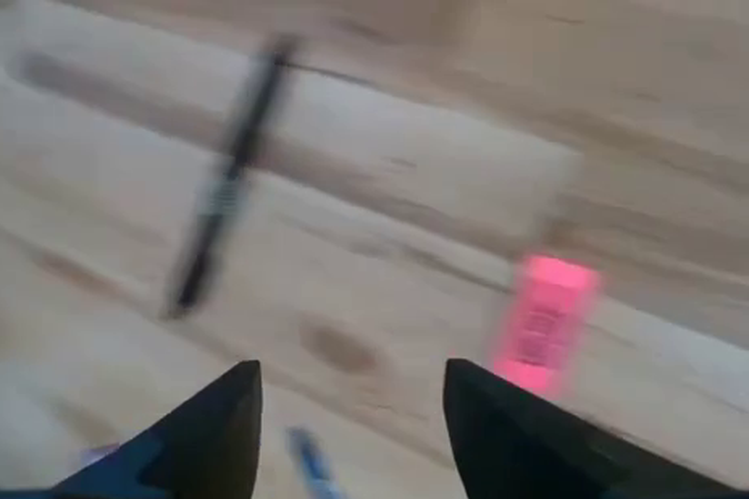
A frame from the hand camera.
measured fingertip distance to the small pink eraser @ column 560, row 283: 115 mm
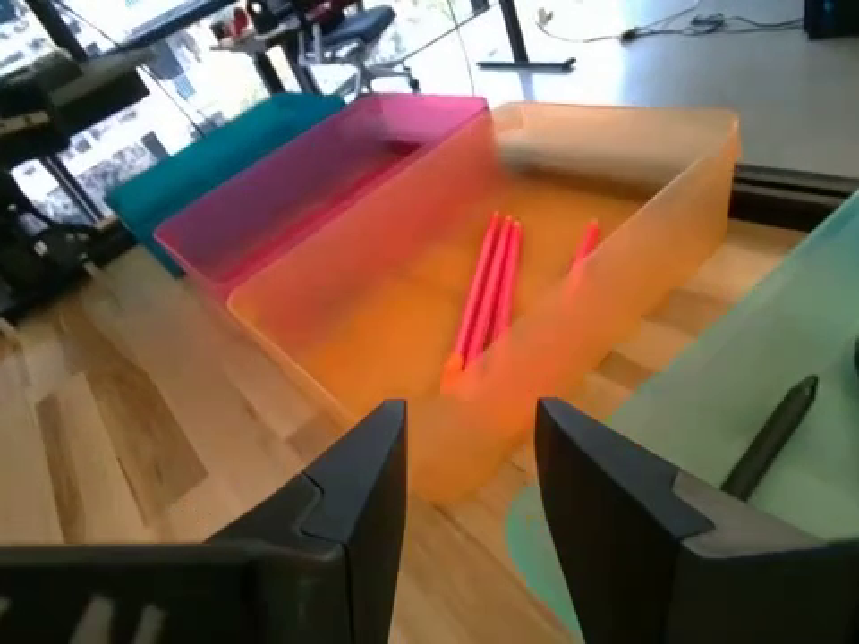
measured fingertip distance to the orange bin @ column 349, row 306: 313 mm
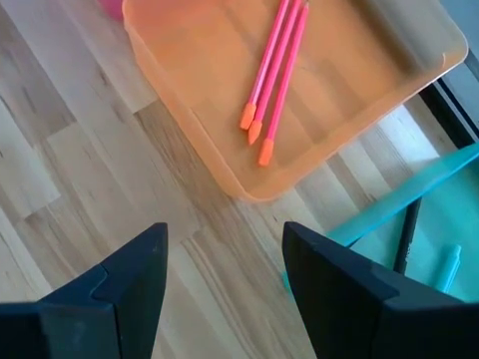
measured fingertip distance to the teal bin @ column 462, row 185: 355 mm
